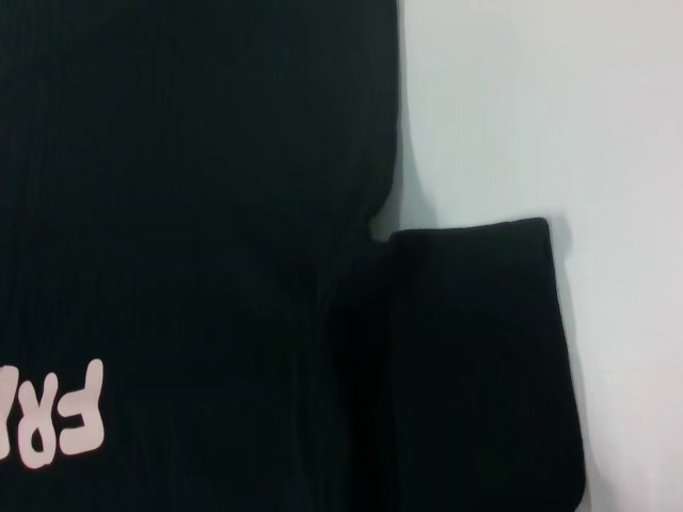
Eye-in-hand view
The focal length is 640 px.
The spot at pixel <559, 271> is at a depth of 224 mm.
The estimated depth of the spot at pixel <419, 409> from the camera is 240 mm.
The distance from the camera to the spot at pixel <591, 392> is 209 mm.
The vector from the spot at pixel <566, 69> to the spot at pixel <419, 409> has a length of 137 mm.
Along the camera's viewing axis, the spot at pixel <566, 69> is 241 mm out.
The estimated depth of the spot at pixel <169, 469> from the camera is 296 mm.
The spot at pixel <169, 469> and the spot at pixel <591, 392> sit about 189 mm from each other.
